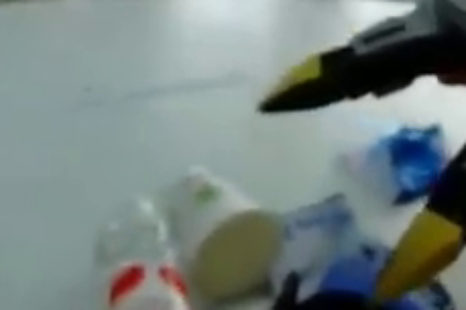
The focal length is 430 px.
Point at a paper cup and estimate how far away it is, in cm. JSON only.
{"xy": [224, 237], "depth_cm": 26.0}
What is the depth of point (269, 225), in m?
0.272
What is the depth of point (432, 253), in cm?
14.9
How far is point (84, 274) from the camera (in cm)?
28.9
